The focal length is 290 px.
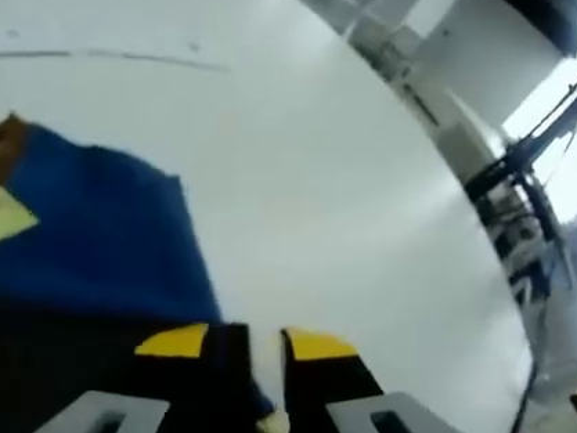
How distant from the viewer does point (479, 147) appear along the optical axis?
1575 millimetres

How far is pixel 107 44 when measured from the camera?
0.669 ft

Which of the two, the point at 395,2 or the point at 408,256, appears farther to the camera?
the point at 395,2

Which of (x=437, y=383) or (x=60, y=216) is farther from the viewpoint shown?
(x=437, y=383)

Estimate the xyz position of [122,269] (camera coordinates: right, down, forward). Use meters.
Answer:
(-0.078, 0.026, 0.122)

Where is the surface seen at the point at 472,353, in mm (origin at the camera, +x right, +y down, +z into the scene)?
(213, 152, 258)

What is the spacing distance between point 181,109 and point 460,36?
5.057 meters

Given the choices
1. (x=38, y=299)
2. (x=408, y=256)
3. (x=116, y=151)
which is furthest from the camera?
(x=408, y=256)

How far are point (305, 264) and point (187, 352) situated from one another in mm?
119

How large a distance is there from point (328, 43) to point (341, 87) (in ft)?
0.725

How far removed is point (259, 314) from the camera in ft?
0.520

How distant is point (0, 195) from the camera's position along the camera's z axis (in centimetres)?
9.8

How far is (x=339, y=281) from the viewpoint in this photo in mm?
205

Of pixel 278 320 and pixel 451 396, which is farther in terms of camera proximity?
pixel 451 396

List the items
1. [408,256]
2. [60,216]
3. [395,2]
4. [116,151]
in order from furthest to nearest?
1. [395,2]
2. [408,256]
3. [116,151]
4. [60,216]

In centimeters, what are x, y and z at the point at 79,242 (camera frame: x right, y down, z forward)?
(-10.0, 1.4, 11.6)

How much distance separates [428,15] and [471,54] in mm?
970

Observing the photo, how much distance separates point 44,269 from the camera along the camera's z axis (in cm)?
9.9

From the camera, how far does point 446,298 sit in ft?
0.905

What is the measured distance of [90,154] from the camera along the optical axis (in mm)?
140

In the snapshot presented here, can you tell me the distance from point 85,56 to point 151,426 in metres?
0.272

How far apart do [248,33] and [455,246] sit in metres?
0.413

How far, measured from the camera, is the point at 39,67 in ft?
0.491
